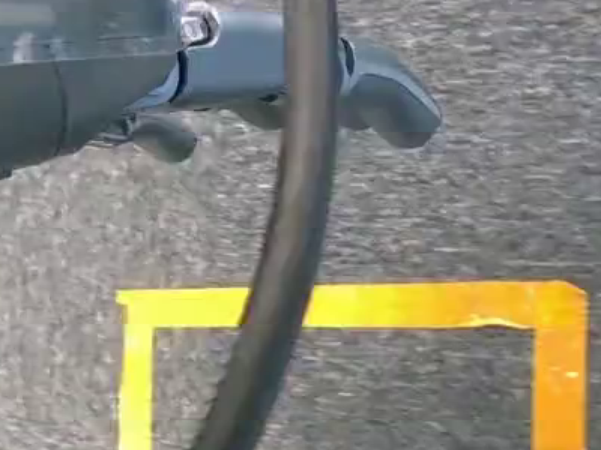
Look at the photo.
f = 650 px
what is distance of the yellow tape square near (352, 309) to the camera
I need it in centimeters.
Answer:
49.2
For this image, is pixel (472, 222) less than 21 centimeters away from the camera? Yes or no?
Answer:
No
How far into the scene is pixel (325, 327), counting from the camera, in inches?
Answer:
19.6
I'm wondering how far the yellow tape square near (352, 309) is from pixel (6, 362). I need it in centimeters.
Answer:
34.1
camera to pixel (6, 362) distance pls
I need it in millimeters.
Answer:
593
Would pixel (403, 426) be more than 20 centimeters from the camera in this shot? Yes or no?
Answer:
Yes
